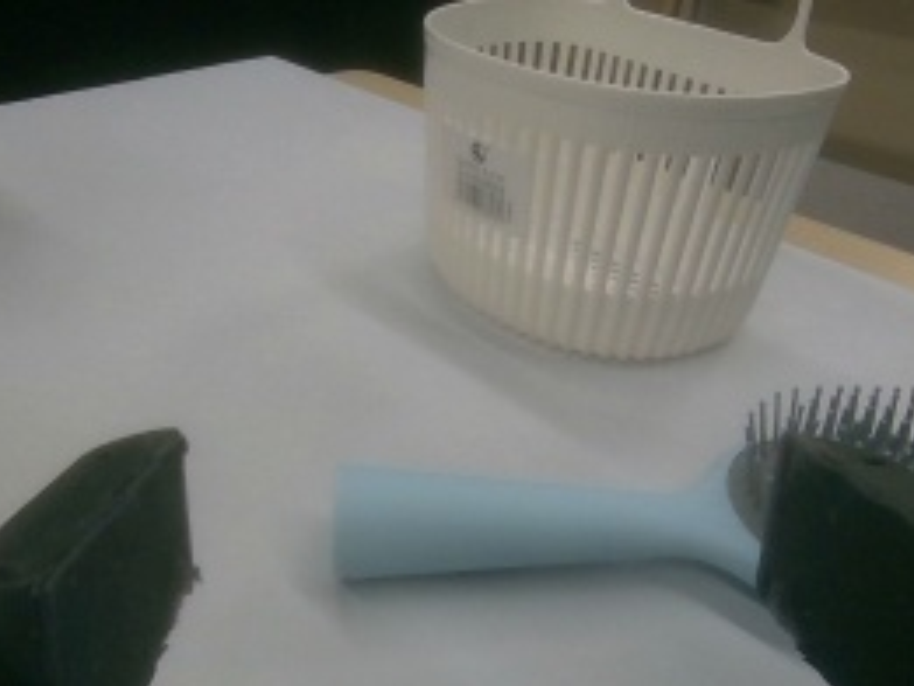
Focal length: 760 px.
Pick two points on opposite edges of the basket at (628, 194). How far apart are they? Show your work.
Physical size ≈ 14.1 cm
Opposite edges: (425, 180), (807, 180)
Size in the image = 807 - 425 = 382 px
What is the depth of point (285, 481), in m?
0.238
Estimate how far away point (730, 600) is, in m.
0.207
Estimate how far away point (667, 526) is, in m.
0.216
